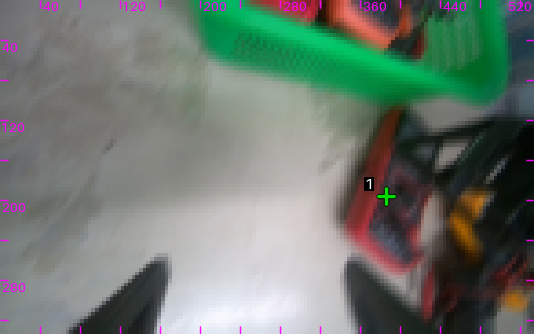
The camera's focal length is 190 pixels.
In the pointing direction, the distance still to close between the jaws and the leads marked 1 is 106 mm.
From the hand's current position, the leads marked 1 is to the right.
